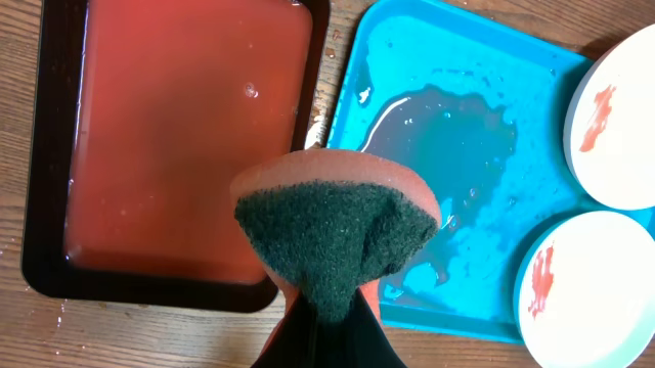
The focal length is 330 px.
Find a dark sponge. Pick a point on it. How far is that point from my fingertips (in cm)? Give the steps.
Where the fingertips would meet: at (325, 302), depth ≈ 9.5 cm
Dark sponge: at (338, 233), depth ≈ 7.6 cm
Ahead = object depth − fingertip depth = 7.6 − 9.5 = -1.9 cm
Right of the fingertips ≈ 0.3 cm
Down from the fingertips ≈ -2.3 cm
Straight-line distance = √(ahead² + right² + down²) = √((-1.9)² + 0.3² + (-2.3)²) = 3.0 cm
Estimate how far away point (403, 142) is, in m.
0.317
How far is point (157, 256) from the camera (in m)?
0.288
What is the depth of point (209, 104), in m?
0.278
